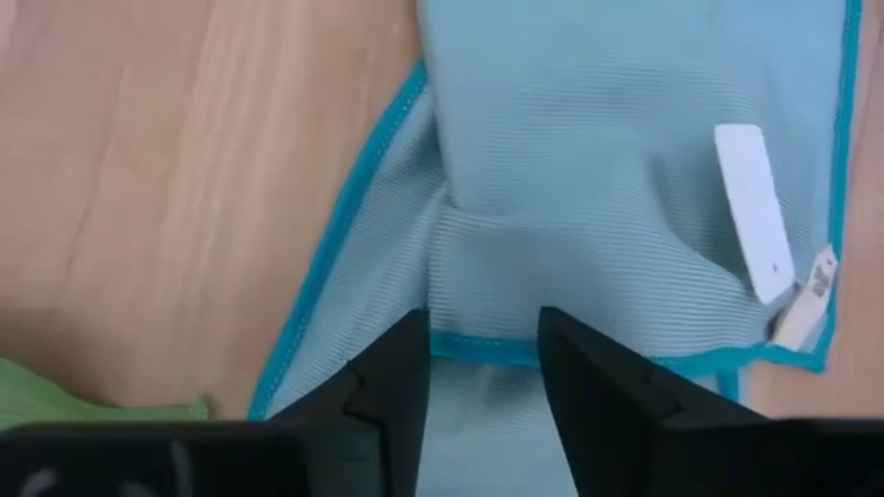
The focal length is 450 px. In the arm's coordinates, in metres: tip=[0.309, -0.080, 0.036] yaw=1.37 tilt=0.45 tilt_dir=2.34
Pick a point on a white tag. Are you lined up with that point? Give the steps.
White tag: at (799, 319)
Where the gripper would land: (479, 327)
Gap right in the image ~ 0.149 m
Gap up in the image ~ -0.006 m
Image right, in the arm's axes = (cos(yaw), sin(yaw)) = (cos(1.37), sin(1.37)) = (0.199, 0.980)
Image up, in the arm's axes = (-sin(yaw), cos(yaw)) = (-0.980, 0.199)
Move = gap right * image right + gap up * image up = 0.149 * (0.199, 0.980) + (-0.006) * (-0.980, 0.199) = (0.036, 0.145) m
Goal = tip + move = (0.309, -0.080) + (0.036, 0.145) = (0.345, 0.065) m
Length of the move = sqrt(0.036**2 + 0.145**2) = 0.149 m
Lined up (within 0.02 m)? 0.149 >= 0.02, so no
